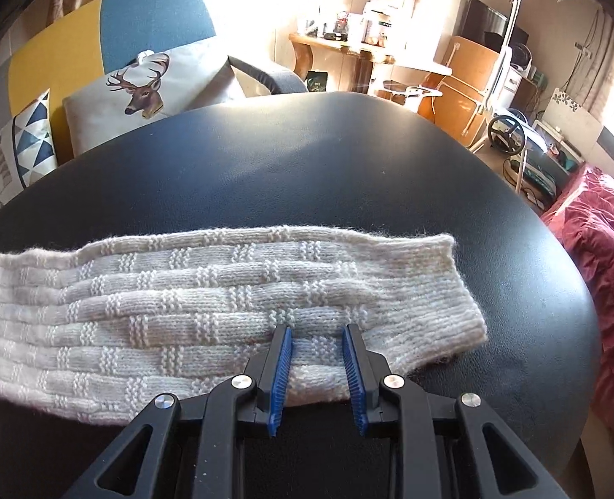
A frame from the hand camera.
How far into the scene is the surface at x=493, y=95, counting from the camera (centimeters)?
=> 83.7 centimeters
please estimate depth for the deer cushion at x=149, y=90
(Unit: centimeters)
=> 46.3 centimeters
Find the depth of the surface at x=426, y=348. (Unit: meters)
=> 0.114 meters
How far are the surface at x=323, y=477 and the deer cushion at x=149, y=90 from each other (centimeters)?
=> 74.2 centimeters
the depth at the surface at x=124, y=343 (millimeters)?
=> 105 millimeters
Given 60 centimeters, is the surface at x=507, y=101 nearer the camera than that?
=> no
